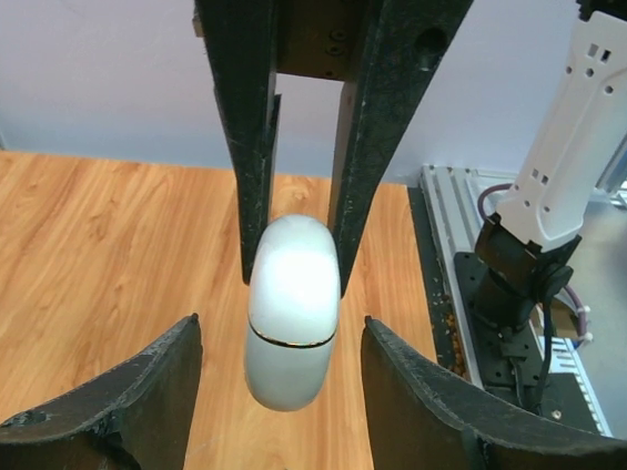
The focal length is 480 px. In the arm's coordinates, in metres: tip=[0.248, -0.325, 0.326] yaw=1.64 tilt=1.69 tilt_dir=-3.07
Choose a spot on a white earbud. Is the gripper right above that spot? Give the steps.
White earbud: at (295, 274)
Spot straight below the gripper: (281, 326)
Offset right in the picture ≈ 0.003 m
Offset up in the picture ≈ -0.012 m, ignoring height (the point only appears above the landing spot because of the viewpoint)
Picture right, in the arm's axes = (cos(yaw), sin(yaw)) = (cos(1.64), sin(1.64)) = (-0.069, 0.998)
Picture up, in the arm's axes = (-sin(yaw), cos(yaw)) = (-0.998, -0.069)
Move = offset right × picture right + offset up × picture up = 0.003 × (-0.069, 0.998) + (-0.012) × (-0.998, -0.069) = (0.012, 0.004) m
New position = tip + move = (0.248, -0.325) + (0.012, 0.004) = (0.260, -0.321) m
Length of the move = √(0.012² + 0.004²) = 0.013 m
Lined up (within 0.02 m)? 0.013 < 0.02, so yes
